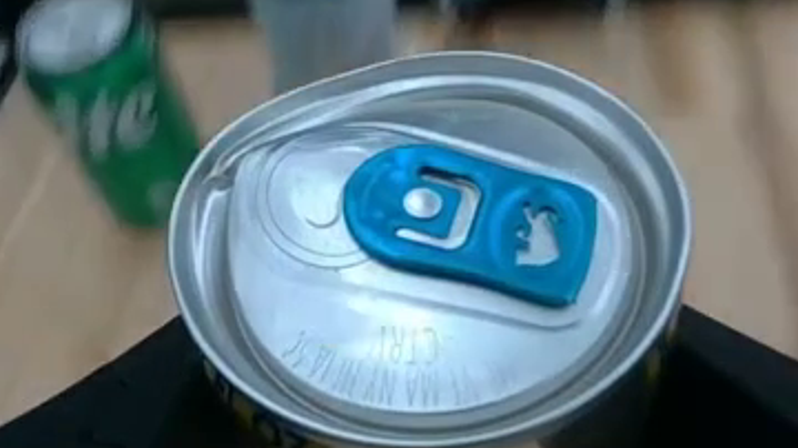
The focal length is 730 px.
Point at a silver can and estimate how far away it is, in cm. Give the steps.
Position in the image: (433, 220)
Edge pixels: (182, 313), (674, 313)
Span in pixels = 674 − 182 = 492 px
Physical span ≈ 4.6 cm
Depth = focal length × physical span / span in pixels = 730 × 4.6 / 492 = 6.8 cm
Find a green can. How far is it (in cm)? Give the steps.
Position in the image: (89, 38)
Edge pixels: (65, 133), (165, 72)
Span in pixels = √((165 − 65)² + (133 − 72)²) = 117 px
Physical span ≈ 5.4 cm
Depth = focal length × physical span / span in pixels = 730 × 5.4 / 117 = 33.7 cm
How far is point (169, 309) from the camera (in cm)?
36.7
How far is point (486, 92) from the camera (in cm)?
8.7
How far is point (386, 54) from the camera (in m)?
0.296
